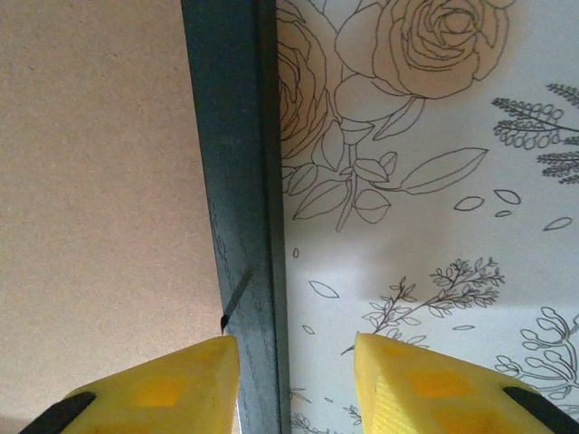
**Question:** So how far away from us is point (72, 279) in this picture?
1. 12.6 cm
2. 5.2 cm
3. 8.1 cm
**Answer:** 1.

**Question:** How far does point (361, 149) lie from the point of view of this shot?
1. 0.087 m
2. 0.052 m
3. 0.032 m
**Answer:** 1.

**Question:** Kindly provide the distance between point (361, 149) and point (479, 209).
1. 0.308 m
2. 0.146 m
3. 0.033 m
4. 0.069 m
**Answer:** 3.

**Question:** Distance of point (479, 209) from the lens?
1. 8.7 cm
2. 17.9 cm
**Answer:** 1.

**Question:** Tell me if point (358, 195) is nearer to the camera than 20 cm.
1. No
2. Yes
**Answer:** 2.

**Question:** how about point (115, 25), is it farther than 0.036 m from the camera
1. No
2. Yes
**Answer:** 2.

